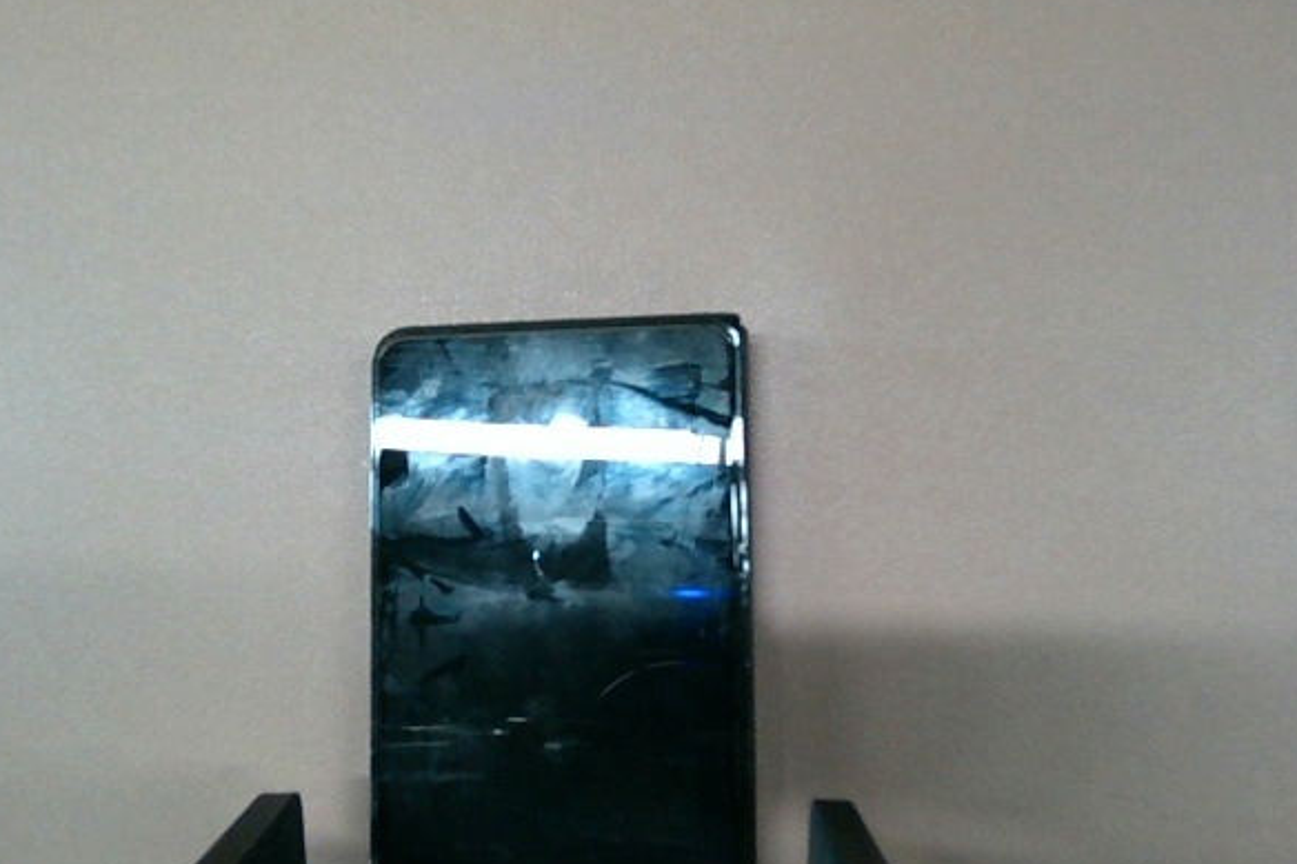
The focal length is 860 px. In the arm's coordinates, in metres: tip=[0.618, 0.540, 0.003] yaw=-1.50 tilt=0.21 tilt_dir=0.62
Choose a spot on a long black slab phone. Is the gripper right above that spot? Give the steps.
Long black slab phone: pixel (562, 685)
Going straight down, the gripper lands at: (564, 820)
Offset right in the image ≈ 0.001 m
Offset up in the image ≈ 0.026 m
Image right, in the arm's axes = (cos(yaw), sin(yaw)) = (cos(-1.50), sin(-1.50)) = (0.071, -0.997)
Image up, in the arm's axes = (-sin(yaw), cos(yaw)) = (0.997, 0.071)
Move = offset right · image right + offset up · image up = 0.001 · (0.071, -0.997) + 0.026 · (0.997, 0.071) = (0.026, 0.001) m
Target = tip + move = (0.618, 0.540) + (0.026, 0.001) = (0.644, 0.541) m
Length of the move = √(0.026² + 0.001²) = 0.026 m
Lined up (within 0.02 m)? 0.026 ≥ 0.02, so no
